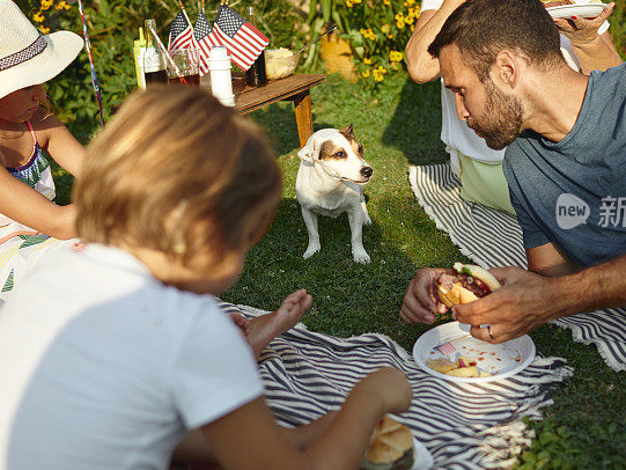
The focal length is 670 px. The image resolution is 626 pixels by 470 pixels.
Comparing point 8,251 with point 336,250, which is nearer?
point 8,251

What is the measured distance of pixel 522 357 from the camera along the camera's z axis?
309cm

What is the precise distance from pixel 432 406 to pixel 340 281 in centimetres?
156

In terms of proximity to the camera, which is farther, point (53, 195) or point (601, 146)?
point (53, 195)

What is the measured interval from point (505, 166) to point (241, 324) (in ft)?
4.95

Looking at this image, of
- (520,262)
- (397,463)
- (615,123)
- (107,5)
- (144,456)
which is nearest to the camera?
(144,456)

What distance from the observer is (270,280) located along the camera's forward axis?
4.44m

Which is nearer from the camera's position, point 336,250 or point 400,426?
point 400,426

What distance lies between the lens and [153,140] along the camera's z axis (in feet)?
5.03

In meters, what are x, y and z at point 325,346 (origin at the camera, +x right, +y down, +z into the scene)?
(0.07, 0.57, 3.45)

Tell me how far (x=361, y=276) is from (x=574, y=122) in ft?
6.23

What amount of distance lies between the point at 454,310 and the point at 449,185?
3.07 metres

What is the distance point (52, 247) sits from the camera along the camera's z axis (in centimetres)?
338

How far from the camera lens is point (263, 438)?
5.07ft

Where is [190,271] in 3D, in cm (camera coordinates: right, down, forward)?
(-30, 9, 165)

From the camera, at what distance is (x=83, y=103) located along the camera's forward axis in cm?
785

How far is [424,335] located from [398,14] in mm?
5010

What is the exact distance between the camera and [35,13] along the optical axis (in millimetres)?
7341

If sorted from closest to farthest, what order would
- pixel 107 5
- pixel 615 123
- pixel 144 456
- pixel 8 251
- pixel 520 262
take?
pixel 144 456
pixel 615 123
pixel 8 251
pixel 520 262
pixel 107 5

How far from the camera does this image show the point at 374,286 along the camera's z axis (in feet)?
13.8

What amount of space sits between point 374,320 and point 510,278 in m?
0.89

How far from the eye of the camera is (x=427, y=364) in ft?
10.4

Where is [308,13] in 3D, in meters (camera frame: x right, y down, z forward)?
(-0.06, -3.04, 9.10)
